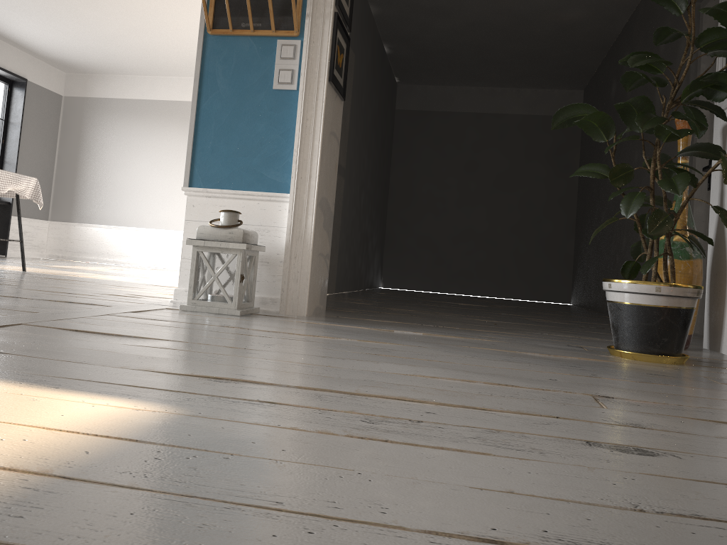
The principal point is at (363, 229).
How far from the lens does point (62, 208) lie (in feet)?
32.7

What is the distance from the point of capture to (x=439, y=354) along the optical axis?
2.05 metres

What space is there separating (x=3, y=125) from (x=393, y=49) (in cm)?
582

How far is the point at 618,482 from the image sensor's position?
838 mm

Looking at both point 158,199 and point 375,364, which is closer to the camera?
point 375,364

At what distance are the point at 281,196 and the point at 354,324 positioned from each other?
30.0 inches

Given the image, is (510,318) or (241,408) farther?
(510,318)

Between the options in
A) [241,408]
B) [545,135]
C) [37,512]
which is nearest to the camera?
[37,512]

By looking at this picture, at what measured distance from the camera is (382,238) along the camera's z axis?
882 cm

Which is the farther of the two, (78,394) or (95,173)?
(95,173)

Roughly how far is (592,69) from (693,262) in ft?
18.5

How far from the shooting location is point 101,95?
394 inches

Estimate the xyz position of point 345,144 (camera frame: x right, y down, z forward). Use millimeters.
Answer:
(-168, -793, 5846)

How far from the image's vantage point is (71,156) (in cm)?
1002

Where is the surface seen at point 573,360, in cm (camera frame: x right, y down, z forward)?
(74, 46, 221)

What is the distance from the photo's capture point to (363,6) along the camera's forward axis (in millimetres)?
6258

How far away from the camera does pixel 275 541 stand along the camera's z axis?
0.58 metres

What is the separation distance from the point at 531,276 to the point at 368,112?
3506mm

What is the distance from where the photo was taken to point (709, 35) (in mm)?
2353

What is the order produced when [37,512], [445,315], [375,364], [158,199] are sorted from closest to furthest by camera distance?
[37,512]
[375,364]
[445,315]
[158,199]

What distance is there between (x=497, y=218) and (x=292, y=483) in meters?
8.39

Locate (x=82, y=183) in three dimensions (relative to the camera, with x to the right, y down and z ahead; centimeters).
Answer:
(-446, -73, 995)

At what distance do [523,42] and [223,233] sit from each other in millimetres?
5476
